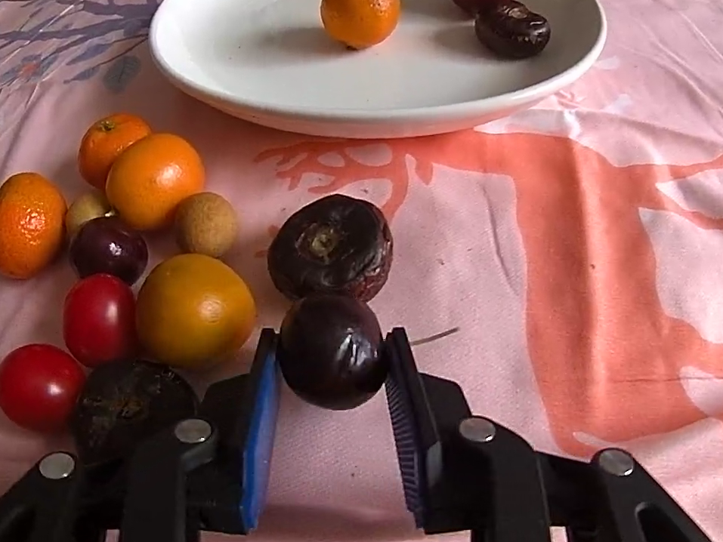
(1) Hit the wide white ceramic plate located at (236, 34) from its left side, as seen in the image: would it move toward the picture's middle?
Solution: yes
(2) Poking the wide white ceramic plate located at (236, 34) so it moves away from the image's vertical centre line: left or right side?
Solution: right
